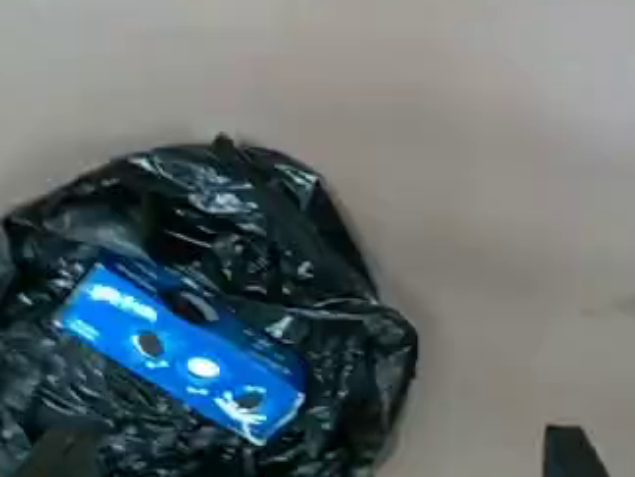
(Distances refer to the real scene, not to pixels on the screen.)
distance from point (273, 211) to point (438, 222) is roughly 16 cm
Looking at point (273, 211) and point (22, 448), what sits nearer the lens is point (273, 211).
The distance between the lens and point (438, 222) is 60 cm.
From the lens, point (620, 434) is about 67 cm away.
The straight-line distance between point (22, 448) and point (622, 350) is 49 cm.
Point (263, 421) appears at a camera distance of 57 cm.
